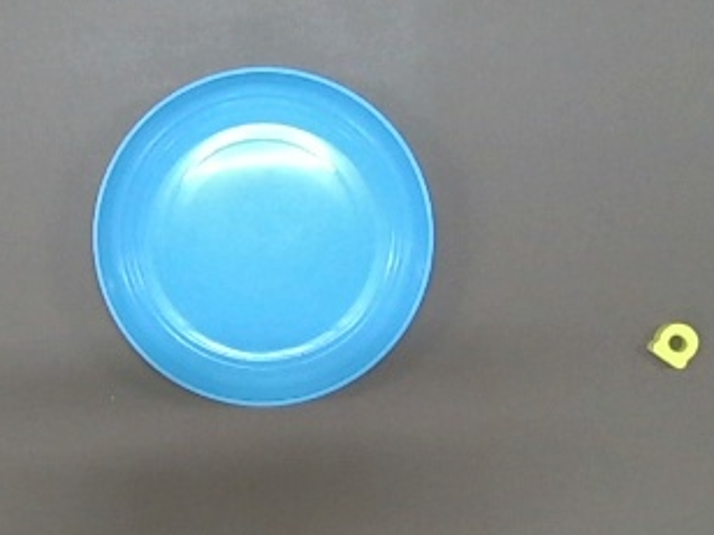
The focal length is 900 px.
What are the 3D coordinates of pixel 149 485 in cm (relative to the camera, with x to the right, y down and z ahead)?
(-13.0, 13.6, 55.1)

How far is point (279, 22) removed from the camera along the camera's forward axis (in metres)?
0.53

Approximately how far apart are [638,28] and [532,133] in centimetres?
8.8

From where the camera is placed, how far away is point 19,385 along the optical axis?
53.4 centimetres

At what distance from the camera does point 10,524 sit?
0.54 m

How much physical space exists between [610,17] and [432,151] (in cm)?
13.2

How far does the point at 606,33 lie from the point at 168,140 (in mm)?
269

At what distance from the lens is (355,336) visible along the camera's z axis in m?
0.54

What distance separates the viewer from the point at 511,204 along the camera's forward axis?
22.11 inches

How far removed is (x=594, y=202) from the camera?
56.8cm

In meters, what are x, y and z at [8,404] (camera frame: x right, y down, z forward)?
(-0.216, 0.085, 0.535)

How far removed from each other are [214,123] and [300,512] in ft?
0.81

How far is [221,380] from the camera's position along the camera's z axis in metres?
0.53

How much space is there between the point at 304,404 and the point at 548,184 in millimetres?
200

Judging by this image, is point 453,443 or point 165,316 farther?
point 453,443

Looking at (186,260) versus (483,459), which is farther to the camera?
(483,459)

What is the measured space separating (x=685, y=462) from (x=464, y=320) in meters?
0.17

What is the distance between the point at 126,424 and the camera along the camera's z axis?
0.55 metres

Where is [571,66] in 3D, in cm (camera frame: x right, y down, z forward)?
(12.6, -12.1, 55.7)

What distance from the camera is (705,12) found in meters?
0.56

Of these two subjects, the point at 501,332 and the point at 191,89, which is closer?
the point at 191,89
